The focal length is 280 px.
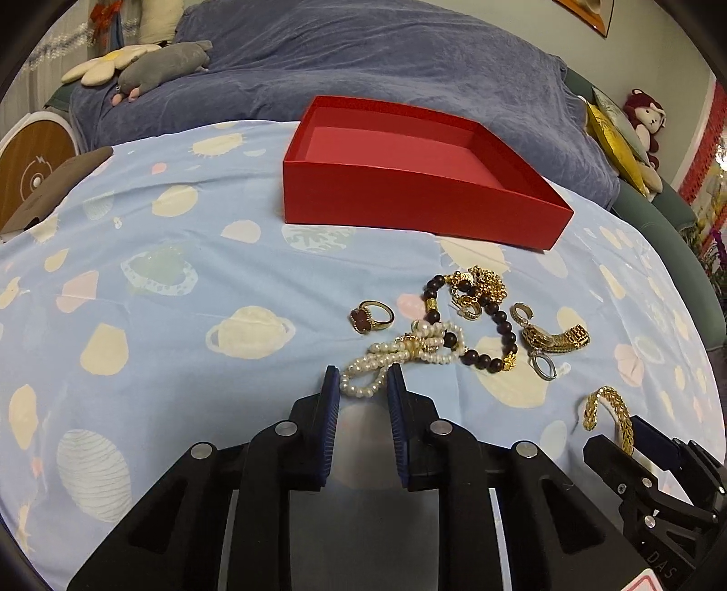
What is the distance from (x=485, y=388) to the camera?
0.447ft

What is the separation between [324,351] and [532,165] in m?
0.962

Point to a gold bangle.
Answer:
[610,412]

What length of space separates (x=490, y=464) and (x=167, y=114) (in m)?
1.044

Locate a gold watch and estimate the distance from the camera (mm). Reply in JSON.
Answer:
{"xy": [557, 339], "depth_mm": 165}

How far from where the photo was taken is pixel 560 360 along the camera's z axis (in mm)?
154

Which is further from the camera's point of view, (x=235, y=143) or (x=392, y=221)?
(x=235, y=143)

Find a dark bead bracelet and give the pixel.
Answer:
(490, 335)

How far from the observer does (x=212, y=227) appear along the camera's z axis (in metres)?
0.179

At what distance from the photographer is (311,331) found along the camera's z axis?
14.2 centimetres

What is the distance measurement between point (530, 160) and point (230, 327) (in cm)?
98.5

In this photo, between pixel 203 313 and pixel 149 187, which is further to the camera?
pixel 149 187

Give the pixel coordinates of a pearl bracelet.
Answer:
(399, 354)

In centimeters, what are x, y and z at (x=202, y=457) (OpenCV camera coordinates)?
(-4.5, 4.2, 6.0)

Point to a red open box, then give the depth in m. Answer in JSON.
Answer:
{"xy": [409, 194], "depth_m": 0.179}

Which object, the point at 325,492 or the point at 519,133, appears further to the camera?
the point at 519,133

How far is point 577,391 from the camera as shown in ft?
0.463

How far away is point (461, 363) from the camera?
0.472 ft

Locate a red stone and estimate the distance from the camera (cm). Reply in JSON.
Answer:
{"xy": [370, 315], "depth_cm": 14.9}

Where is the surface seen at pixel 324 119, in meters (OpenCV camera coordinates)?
(-0.056, -0.255, 0.322)

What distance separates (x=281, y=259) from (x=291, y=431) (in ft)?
0.391

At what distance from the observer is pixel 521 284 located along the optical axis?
194 millimetres

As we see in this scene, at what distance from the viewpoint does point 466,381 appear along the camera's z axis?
0.137m
